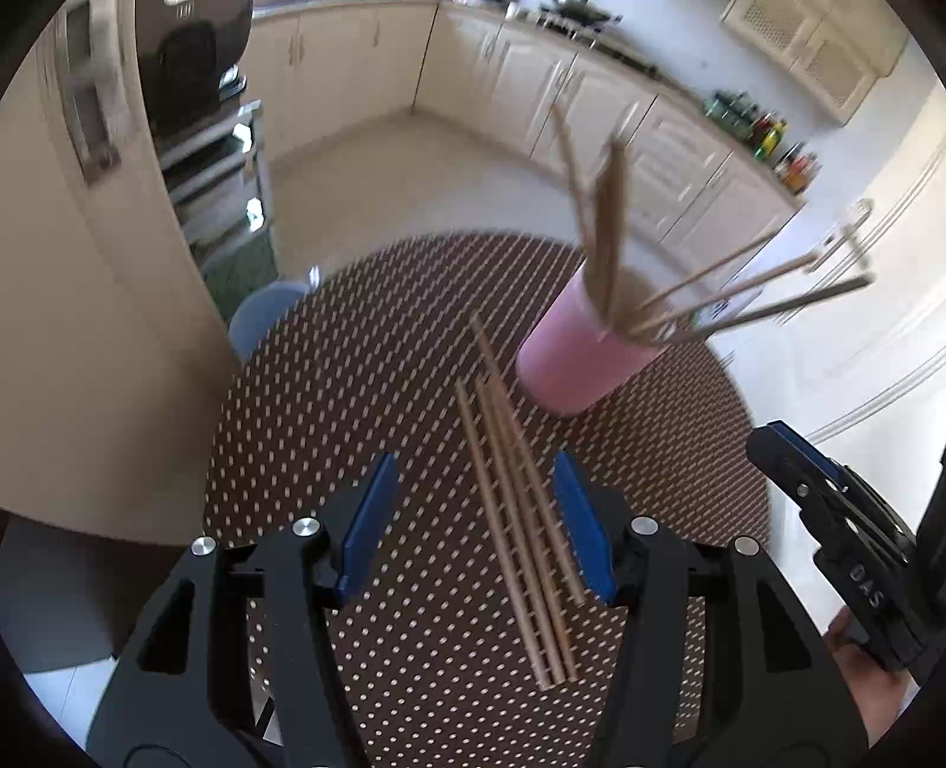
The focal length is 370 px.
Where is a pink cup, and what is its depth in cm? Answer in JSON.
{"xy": [573, 358], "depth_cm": 23.1}
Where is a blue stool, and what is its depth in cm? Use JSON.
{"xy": [264, 308], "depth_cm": 76.1}
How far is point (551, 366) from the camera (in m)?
0.252
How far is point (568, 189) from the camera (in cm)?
166.6
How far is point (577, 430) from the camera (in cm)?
28.4
